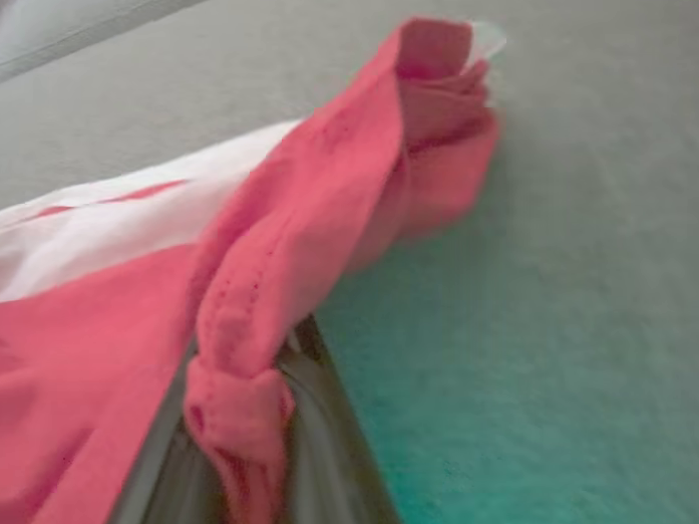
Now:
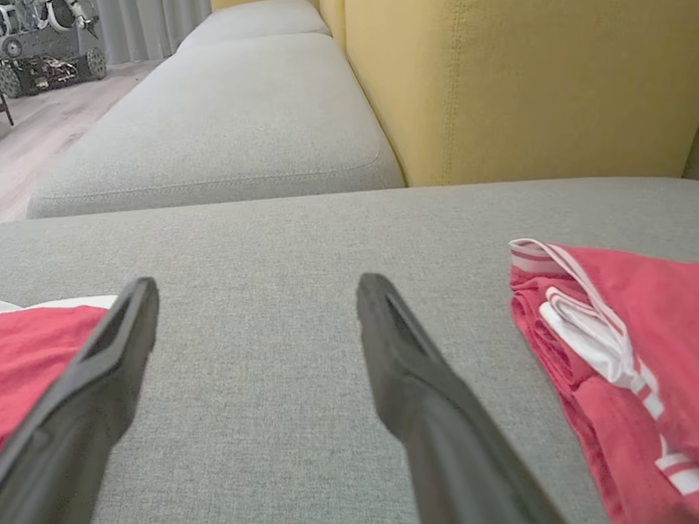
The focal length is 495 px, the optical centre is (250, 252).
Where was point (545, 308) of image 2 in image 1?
out of view
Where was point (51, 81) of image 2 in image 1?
out of view
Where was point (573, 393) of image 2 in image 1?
out of view
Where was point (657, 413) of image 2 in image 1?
out of view
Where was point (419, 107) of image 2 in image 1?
out of view
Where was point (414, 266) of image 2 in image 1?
[517, 2]
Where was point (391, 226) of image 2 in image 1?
out of view
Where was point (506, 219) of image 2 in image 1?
out of view
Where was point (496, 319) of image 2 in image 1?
out of view
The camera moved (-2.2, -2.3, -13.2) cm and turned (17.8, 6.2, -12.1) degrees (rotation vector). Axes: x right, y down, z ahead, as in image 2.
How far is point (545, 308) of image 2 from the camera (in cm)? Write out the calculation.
In image 1: out of view, so can't triangulate
Depth by eye ~ 27.3 cm
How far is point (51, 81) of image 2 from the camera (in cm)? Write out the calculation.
In image 1: out of view, so can't triangulate
Depth by eye ~ 319.9 cm
